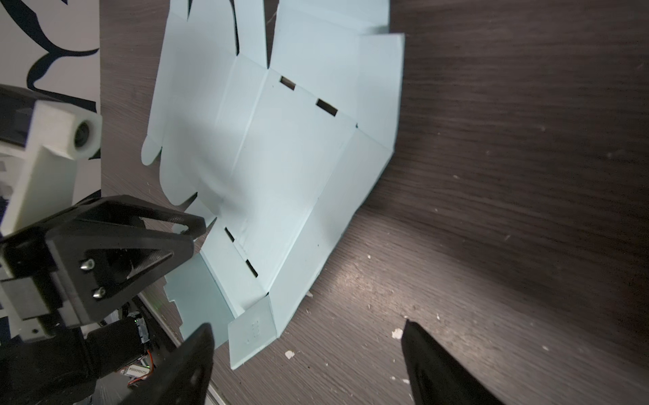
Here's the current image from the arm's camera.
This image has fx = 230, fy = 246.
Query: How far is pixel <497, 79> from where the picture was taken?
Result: 11 cm, roughly.
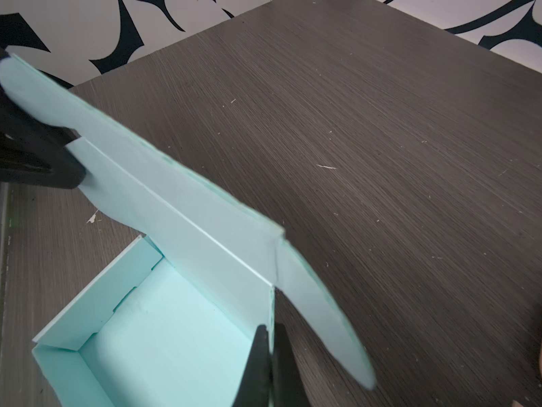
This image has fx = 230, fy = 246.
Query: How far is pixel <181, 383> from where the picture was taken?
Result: 18 cm, roughly.
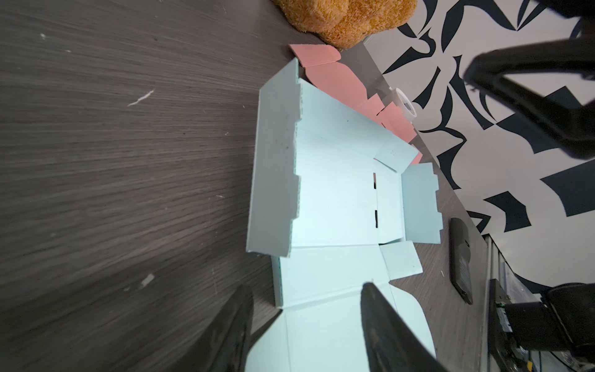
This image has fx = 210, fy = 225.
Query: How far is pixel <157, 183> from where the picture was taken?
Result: 13 cm, roughly.
